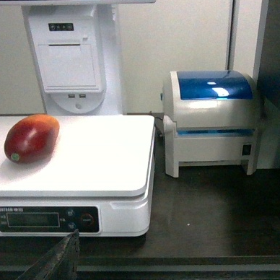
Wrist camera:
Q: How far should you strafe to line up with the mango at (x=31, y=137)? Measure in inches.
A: 8 in left
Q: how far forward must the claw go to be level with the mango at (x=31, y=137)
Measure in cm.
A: ~28 cm
